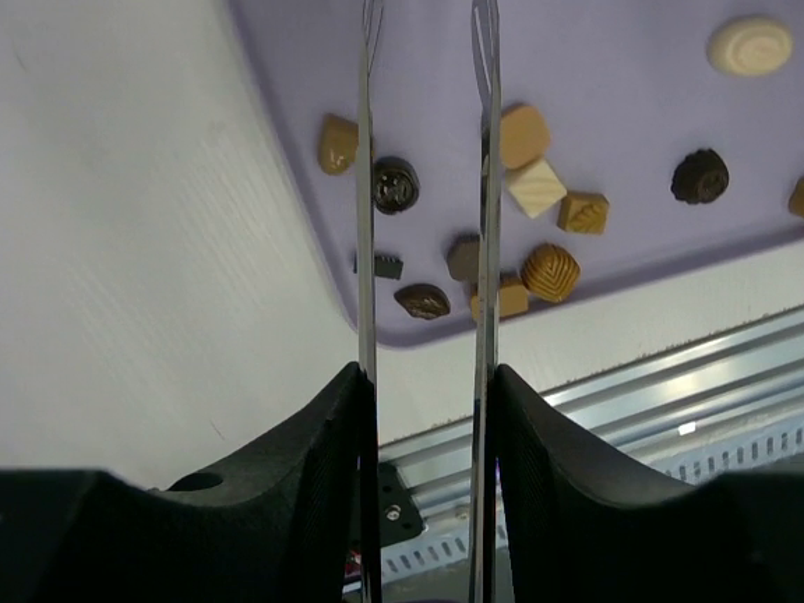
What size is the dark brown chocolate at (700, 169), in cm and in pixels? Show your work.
True size ≈ 2.9 cm
Edge pixels: (700, 150), (700, 203)
Size in the image = 203 - 150 = 53 px
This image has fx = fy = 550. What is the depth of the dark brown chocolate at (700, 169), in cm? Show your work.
Depth = focal length × true size / size in the image = 550 × 2.9 / 53 = 30.1 cm
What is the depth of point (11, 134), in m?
0.259
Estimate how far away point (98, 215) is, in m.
0.280
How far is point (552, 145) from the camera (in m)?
0.284
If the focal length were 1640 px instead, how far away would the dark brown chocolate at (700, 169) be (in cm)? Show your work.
Depth = focal length × true size / size in the image = 1640 × 2.9 / 53 = 89.7 cm
